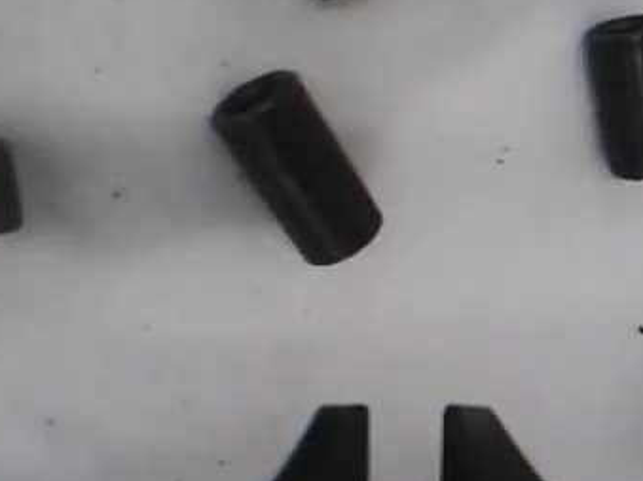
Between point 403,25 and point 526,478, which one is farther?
point 403,25

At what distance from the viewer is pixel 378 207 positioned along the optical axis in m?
0.178

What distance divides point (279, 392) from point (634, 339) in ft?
0.306

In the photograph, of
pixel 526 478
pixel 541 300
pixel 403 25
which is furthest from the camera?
pixel 541 300

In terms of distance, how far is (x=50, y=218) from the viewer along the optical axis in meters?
0.163

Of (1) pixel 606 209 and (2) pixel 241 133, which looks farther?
(1) pixel 606 209

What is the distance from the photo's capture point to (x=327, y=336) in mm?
191

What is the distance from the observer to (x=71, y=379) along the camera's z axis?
17.1 centimetres

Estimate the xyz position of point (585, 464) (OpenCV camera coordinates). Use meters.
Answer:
(0.066, 0.056, 0.230)

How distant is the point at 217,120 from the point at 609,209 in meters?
0.099

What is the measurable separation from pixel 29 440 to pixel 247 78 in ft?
0.245

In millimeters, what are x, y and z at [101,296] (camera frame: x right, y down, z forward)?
(-39, 10, 170)

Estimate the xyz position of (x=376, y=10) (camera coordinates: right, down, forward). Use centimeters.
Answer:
(1.0, -4.4, 17.7)

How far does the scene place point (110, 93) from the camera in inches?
6.35

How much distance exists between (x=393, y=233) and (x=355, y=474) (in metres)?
0.098

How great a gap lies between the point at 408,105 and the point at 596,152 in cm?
5.0

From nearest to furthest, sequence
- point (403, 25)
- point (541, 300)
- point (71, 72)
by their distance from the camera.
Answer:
point (71, 72), point (403, 25), point (541, 300)

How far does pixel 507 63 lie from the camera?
192 millimetres

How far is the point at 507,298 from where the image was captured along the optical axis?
0.680 feet

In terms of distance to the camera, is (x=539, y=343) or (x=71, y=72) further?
(x=539, y=343)

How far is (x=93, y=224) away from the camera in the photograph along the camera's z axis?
166 millimetres

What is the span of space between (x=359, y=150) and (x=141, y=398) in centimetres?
6.2

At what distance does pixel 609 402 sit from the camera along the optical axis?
228mm
